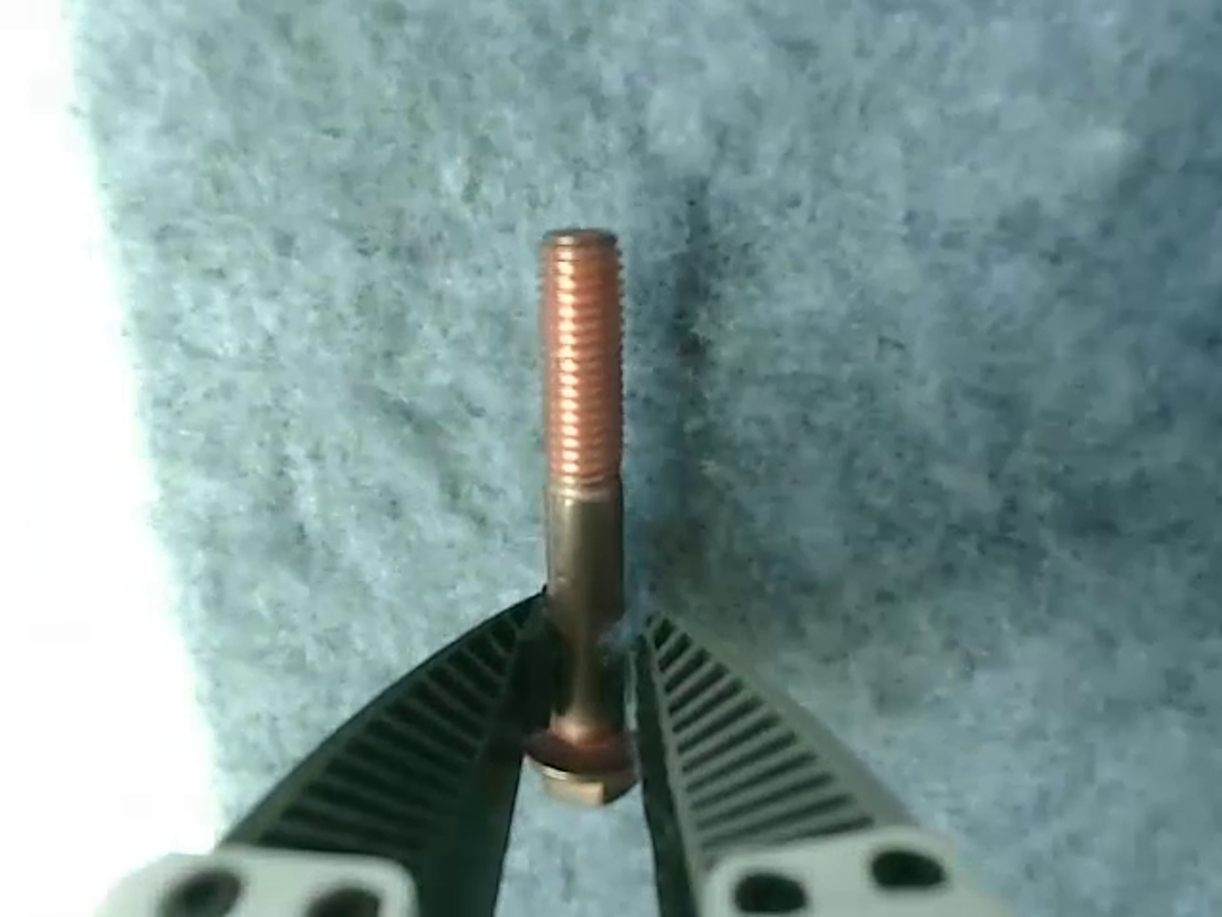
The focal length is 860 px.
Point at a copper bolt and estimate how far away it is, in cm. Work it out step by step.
Pixel: (583, 755)
Opposite edges: (568, 230), (582, 801)
Size in pixels = √((582 − 568)² + (801 − 230)²) = 571 px
Real size ≈ 7.0 cm
Distance from the camera = focal length × real size ÷ size in pixels = 860 × 7.0 ÷ 571 = 10.5 cm
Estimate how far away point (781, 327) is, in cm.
11.0
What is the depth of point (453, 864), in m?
0.079
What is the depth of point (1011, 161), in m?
0.099
